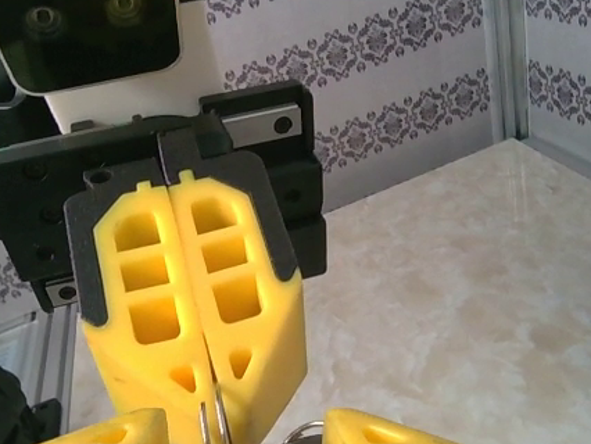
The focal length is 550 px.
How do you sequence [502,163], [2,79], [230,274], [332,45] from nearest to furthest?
[230,274]
[2,79]
[332,45]
[502,163]

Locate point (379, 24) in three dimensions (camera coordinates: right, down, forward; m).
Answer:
(0.114, -0.272, 0.767)

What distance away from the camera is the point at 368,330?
1.996 feet

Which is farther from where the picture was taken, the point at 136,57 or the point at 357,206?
the point at 357,206

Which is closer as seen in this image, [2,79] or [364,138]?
[2,79]

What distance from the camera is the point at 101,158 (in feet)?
0.488

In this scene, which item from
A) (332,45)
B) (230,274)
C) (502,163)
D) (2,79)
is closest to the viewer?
(230,274)

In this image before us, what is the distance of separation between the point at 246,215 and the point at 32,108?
0.137 m

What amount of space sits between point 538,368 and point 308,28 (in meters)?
0.496

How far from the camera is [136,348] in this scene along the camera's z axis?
111mm

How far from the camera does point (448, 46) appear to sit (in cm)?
81.4

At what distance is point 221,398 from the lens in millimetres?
107

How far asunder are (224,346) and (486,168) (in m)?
0.759

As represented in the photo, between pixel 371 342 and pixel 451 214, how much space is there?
239mm

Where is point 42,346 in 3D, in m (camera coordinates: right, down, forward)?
(-0.355, 0.174, 0.732)

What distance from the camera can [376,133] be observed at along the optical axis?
33.34 inches

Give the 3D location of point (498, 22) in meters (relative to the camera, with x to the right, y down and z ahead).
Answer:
(0.286, -0.282, 0.802)

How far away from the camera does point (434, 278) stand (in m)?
0.651

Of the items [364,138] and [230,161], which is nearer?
[230,161]

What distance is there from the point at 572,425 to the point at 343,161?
490 millimetres

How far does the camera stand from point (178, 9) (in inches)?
5.11

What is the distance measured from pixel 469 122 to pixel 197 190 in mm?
821

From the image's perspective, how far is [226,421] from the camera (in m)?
0.106
